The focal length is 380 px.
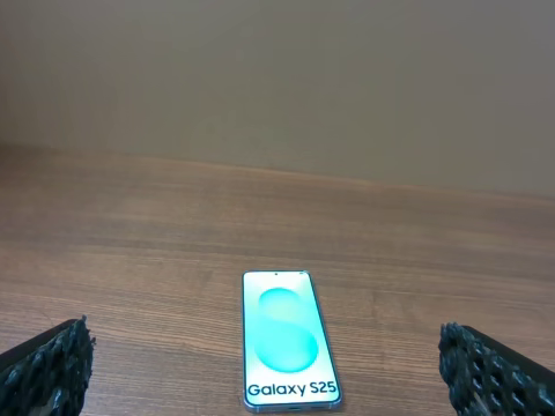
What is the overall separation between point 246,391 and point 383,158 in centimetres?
44.3

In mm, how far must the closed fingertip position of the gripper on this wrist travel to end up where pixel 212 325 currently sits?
246

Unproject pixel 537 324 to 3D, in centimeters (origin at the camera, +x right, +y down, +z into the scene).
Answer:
(24.7, 11.1, 35.5)

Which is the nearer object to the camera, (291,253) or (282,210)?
(291,253)

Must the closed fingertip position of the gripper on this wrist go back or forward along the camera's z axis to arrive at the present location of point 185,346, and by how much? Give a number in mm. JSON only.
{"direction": "forward", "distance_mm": 208}

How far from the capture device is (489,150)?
1.925 feet

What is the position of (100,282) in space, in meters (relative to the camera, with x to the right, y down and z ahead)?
(-0.172, 0.072, 0.360)

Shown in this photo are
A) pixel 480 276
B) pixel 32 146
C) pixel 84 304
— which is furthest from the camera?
pixel 32 146

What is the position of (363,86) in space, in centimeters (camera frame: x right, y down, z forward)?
(12.7, -18.0, 55.5)

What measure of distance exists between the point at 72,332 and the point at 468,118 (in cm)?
60.7

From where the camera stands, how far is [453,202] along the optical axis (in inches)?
22.41

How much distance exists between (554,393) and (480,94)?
58.0 cm

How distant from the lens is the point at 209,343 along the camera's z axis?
0.307 meters

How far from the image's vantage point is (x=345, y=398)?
272 mm

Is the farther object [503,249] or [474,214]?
[474,214]

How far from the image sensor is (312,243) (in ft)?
1.468

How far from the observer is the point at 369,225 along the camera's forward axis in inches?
19.39

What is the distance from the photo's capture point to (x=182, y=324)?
0.322m

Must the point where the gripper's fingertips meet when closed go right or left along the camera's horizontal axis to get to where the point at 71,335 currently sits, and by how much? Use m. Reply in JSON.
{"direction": "left", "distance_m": 0.046}

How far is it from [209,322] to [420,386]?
0.177 meters

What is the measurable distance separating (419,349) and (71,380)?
0.974 feet

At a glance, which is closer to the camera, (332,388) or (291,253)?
(332,388)

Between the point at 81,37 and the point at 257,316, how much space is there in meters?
0.497

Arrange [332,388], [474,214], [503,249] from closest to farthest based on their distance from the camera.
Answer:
[332,388] < [503,249] < [474,214]

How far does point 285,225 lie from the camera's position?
1.567 feet

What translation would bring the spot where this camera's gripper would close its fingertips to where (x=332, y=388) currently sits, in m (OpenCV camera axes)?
(0.042, 0.099, 0.179)

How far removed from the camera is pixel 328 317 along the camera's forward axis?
34.4cm
